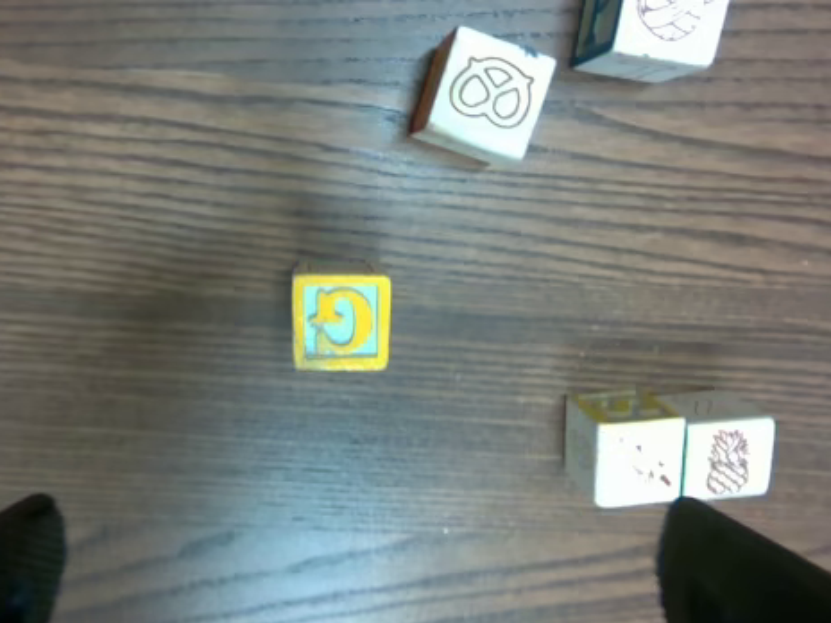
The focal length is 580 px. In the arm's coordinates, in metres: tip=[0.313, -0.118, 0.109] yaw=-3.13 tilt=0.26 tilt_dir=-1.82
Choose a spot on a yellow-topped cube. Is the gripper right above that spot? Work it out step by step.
Yellow-topped cube: at (342, 292)
Where the gripper would land: (329, 374)
Error right in the picture ≈ 0.003 m
Error up in the picture ≈ 0.026 m
Picture right, in the arm's axes = (cos(yaw), sin(yaw)) = (cos(-3.13), sin(-3.13)) = (-1.000, -0.012)
Picture up, in the arm's axes = (-sin(yaw), cos(yaw)) = (0.012, -1.000)
Move = error right * picture right + error up * picture up = 0.003 * (-1.000, -0.012) + 0.026 * (0.012, -1.000) = (-0.003, -0.026) m
New position = tip + move = (0.313, -0.118) + (-0.003, -0.026) = (0.310, -0.144) m
Length of the move = sqrt((-0.003)^2 + (-0.026)^2) = 0.026 m
Lined up (within 0.02 m)? 0.026 >= 0.02, so no
